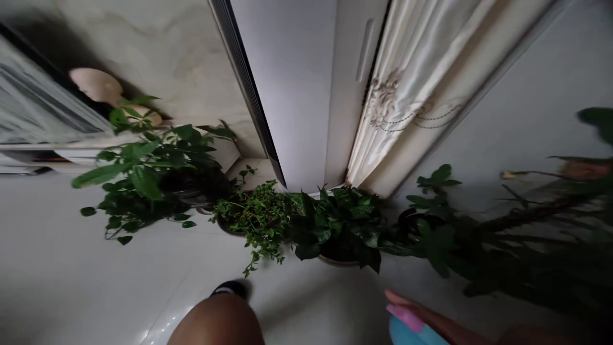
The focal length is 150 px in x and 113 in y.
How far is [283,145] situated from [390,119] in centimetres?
33.5

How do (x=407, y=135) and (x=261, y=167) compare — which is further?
(x=261, y=167)

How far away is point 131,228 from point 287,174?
94.2cm

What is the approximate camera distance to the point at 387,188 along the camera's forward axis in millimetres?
585

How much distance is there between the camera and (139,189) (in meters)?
0.475

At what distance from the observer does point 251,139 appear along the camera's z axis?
1066mm

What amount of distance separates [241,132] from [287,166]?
0.646 m

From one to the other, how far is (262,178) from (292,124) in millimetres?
624

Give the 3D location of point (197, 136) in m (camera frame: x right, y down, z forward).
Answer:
(-0.502, -0.229, 0.734)

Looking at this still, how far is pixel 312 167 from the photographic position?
65.9 centimetres

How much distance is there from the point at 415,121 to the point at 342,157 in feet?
1.109

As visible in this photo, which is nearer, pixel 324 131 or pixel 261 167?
pixel 324 131

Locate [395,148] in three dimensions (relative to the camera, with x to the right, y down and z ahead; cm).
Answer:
(29.2, -9.3, 45.2)

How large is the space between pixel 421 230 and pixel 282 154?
0.518 meters

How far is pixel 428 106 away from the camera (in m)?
0.344

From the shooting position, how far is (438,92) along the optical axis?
31.5cm

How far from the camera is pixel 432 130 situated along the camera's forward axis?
14.60 inches

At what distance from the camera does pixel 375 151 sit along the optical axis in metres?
0.441

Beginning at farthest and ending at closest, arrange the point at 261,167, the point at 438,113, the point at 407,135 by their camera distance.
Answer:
the point at 261,167, the point at 407,135, the point at 438,113

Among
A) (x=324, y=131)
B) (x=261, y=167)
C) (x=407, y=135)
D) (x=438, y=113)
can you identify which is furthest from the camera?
(x=261, y=167)

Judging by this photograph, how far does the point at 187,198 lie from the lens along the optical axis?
2.314 feet

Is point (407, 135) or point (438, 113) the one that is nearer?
point (438, 113)

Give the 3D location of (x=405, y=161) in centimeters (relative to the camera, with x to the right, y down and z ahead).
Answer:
(33.2, -4.3, 46.5)
